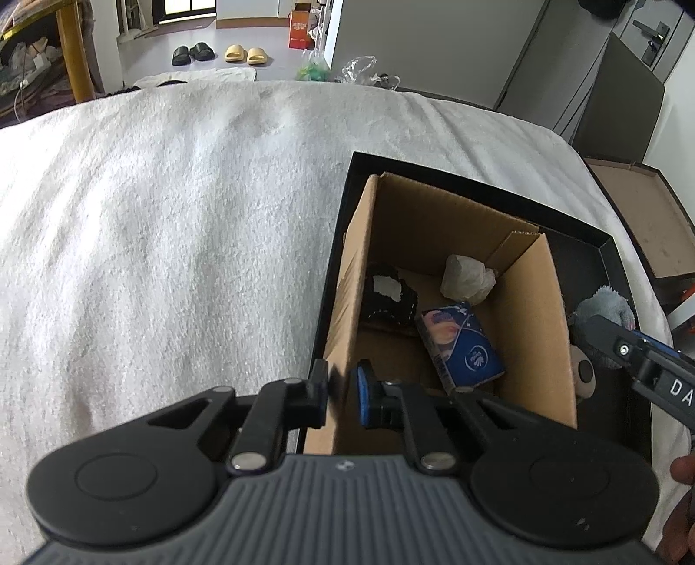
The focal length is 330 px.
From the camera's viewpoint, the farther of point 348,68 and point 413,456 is point 348,68.
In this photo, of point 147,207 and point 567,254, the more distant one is point 567,254.
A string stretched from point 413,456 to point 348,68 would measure 1400 millimeters.
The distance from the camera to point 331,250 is 274 millimeters.
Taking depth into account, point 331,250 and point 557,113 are 1336 millimeters apart.
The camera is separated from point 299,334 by 241 millimeters.
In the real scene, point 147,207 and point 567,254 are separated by 504 millimeters, point to point.
